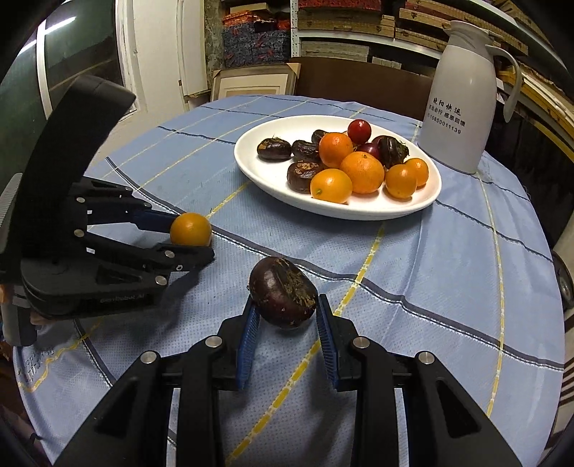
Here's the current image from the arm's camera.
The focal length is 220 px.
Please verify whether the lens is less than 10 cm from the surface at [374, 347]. Yes.
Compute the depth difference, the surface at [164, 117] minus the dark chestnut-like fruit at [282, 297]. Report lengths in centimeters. 99.7
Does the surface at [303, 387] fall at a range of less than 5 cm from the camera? No.
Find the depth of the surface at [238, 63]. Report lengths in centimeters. 113.9
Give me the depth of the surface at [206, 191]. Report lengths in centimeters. 24.4
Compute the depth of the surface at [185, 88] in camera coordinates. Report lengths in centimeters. 109.7
